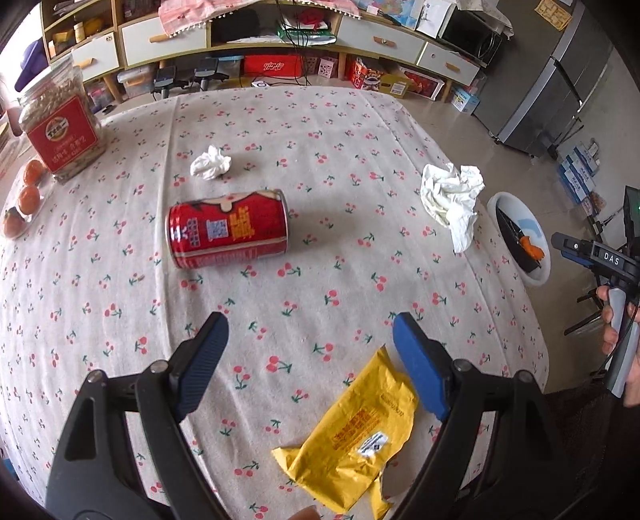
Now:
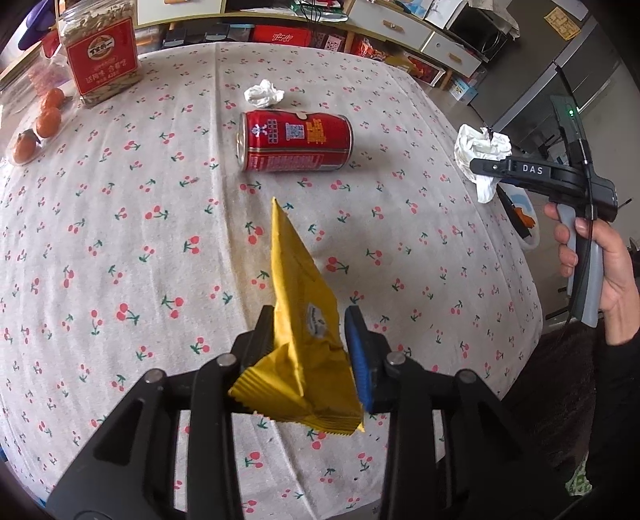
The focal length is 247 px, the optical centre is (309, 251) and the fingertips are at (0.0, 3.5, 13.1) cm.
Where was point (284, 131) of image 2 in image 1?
[205, 231]
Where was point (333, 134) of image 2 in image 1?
[263, 223]
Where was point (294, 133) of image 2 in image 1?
[216, 231]
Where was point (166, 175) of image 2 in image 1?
[119, 271]
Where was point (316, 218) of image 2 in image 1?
[258, 314]
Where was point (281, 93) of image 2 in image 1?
[228, 161]
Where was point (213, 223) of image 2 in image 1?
[157, 325]
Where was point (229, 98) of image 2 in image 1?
[179, 171]
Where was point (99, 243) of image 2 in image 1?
[73, 333]
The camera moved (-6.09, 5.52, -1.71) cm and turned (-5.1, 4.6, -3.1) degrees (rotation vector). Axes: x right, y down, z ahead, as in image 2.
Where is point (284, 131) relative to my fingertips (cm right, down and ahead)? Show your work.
Match in image 1: (205, 231)
Lens distortion: small
Without the rotation = (205, 231) rotated by (5.1, -4.6, 3.1) degrees = (181, 201)
Disparity in x = 181 - 284 = -103 px
Pixels from centre = 181 - 309 = -128 px
Depth = (focal length * move right - pixels from centre * move ahead) / disparity = (247 * (-6.09) - (-128) * (-1.71)) / (-103) = (-1504.23 - 218.88) / (-103) = -1723.11 / (-103) = 16.7 cm
Right of the camera ~ -1.9 cm
Down from the camera ~ -8.9 cm
From the fingertips = (right, down, depth) - fingertips = (-1.9, -8.9, 16.7) - (0.0, 3.5, 13.1) = (-1.9, -12.4, 3.6) cm
Between the fingers? no
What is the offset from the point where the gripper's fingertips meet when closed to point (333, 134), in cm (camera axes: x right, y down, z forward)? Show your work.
Match in image 1: (263, 223)
Lens distortion: small
Without the rotation = (263, 223) rotated by (5.1, -4.6, 3.1) degrees = (244, 197)
Disparity in x = 244 - 333 = -89 px
Pixels from centre = 244 - 309 = -65 px
Depth = (focal length * move right - pixels from centre * move ahead) / disparity = (247 * (-6.09) - (-65) * (-1.71)) / (-89) = (-1504.23 - 111.15) / (-89) = -1615.38 / (-89) = 18.2 cm
Right of the camera ~ 1.9 cm
Down from the camera ~ -9.5 cm
From the fingertips = (right, down, depth) - fingertips = (1.9, -9.5, 18.2) - (0.0, 3.5, 13.1) = (1.9, -13.0, 5.1) cm
Between the fingers? no
